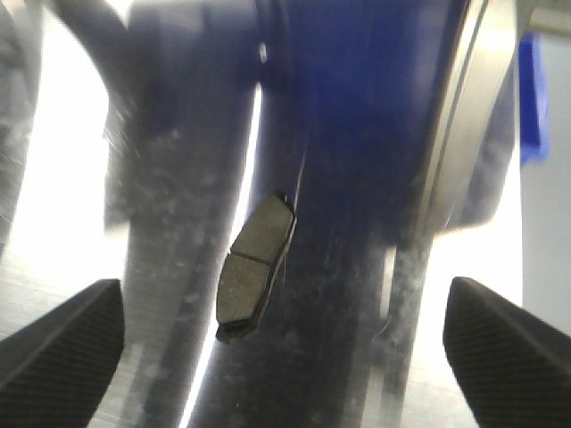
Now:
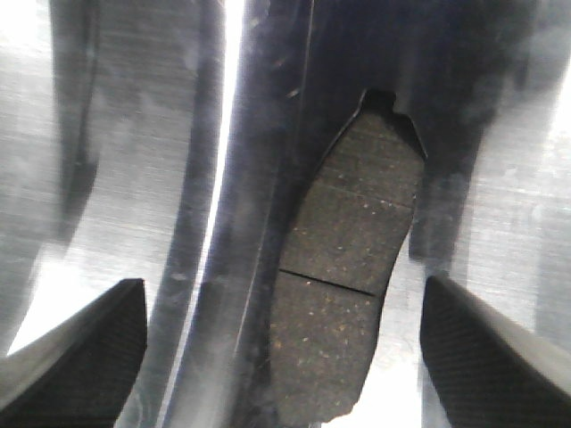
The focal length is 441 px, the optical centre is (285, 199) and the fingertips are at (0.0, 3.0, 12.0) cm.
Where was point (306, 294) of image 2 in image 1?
[238, 260]
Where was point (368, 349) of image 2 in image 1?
[263, 284]
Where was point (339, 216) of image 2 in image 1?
[257, 229]
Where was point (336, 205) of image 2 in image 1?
[257, 225]
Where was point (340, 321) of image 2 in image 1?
[252, 272]
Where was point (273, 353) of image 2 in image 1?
[220, 287]
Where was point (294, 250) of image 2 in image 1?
[237, 242]
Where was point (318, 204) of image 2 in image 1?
[250, 225]
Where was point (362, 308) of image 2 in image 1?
[262, 267]
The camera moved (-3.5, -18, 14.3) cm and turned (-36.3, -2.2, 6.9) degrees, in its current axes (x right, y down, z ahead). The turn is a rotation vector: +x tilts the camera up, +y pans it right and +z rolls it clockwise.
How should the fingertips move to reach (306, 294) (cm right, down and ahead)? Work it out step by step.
Same point in image 1: (238, 260)
Lens distortion: small
Corrected for the turn = (238, 260) rotated by (36.3, 2.2, -6.9) degrees = (241, -33)
Parallax in y = -33 − 294 = -327 px
Pixels from centre = -33 − 199 = -232 px
Depth = (focal length × move down − pixels from centre × move ahead) / parallax = (441 × (-18) − (-232) × 14.3) / (-327) = (-7938 − (-3317.6)) / (-327) = -4620.4 / (-327) = 14.1 cm
Right of the camera = (x − centre x) × depth / focal length = (306 − 285) × 14.1 / 441 = 0.7 cm
Down from the camera = (y − centre y) × depth / focal length = (294 − 199) × 14.1 / 441 = 3.0 cm
From the fingertips = (right, down, depth) − fingertips = (0.7, 3.0, 14.1) − (0.0, 3.0, 12.0) = (0.7, 0.0, 2.1) cm
Is that point where the fingertips would close? no
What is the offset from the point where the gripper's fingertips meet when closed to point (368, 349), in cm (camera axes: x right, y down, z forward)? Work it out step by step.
Same point in image 1: (263, 284)
Lens distortion: small
Corrected for the turn = (263, 284) rotated by (36.3, 2.2, -6.9) degrees = (272, -8)
Parallax in y = -8 − 349 = -357 px
Pixels from centre = -8 − 199 = -207 px
Depth = (focal length × move down − pixels from centre × move ahead) / parallax = (441 × (-18) − (-207) × 14.3) / (-357) = (-7938 − (-2960.1)) / (-357) = -4977.9 / (-357) = 13.9 cm
Right of the camera = (x − centre x) × depth / focal length = (368 − 285) × 13.9 / 441 = 2.6 cm
Down from the camera = (y − centre y) × depth / focal length = (349 − 199) × 13.9 / 441 = 4.7 cm
From the fingertips = (right, down, depth) − fingertips = (2.6, 4.7, 13.9) − (0.0, 3.0, 12.0) = (2.6, 1.7, 1.9) cm
Is that point where the fingertips would close? no
